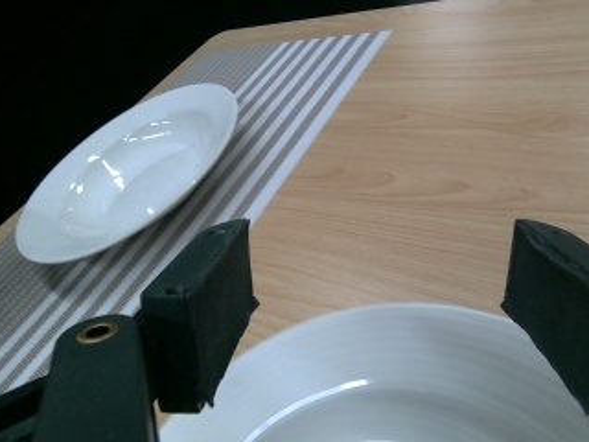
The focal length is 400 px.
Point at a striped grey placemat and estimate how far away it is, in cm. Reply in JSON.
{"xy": [13, 302], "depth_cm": 33.0}
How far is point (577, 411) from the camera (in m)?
0.114
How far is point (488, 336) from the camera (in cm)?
12.8
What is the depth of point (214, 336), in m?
0.077
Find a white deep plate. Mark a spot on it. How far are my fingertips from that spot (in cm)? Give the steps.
Where the fingertips would meet: pixel (378, 251), depth ≈ 11.2 cm
White deep plate: pixel (127, 170), depth ≈ 38.8 cm
Forward = object depth − fingertip depth = 38.8 − 11.2 = 27.6 cm
Right of the fingertips ≈ -22.2 cm
Down from the fingertips ≈ -5.9 cm
Straight-line distance = √(forward² + right² + down²) = √(27.6² + (-22.2)² + (-5.9)²) = 35.9 cm
